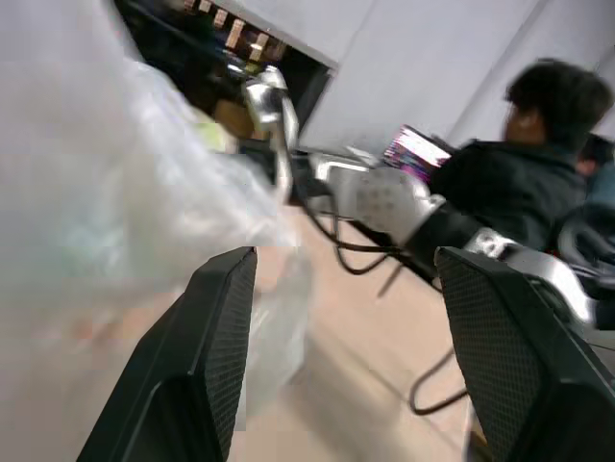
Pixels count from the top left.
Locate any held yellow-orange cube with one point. I don't see any held yellow-orange cube in this image.
From the camera, how far is point <165, 322>, in m? Round it. 0.07 m
Does this frame include the person? (yes/no) yes
Compare the depth of point <510, 406> and point <369, 190>. Which is farther? point <369, 190>
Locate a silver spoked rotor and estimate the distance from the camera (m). This image doesn't seem to have a silver spoked rotor in it.
